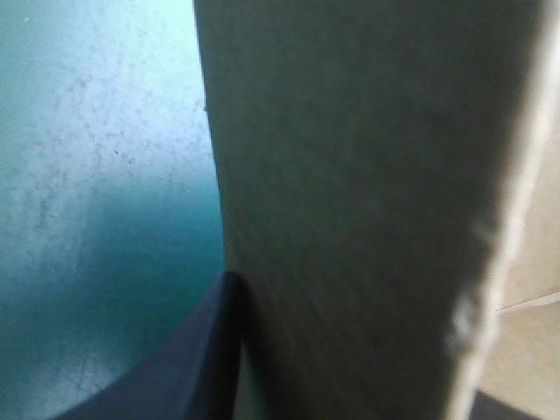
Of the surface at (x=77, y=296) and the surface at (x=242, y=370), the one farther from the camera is the surface at (x=77, y=296).
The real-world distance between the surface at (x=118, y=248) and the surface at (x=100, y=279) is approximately 0.021 meters.
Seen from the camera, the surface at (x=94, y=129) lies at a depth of 0.269 meters.
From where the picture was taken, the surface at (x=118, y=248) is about 0.263 meters away.
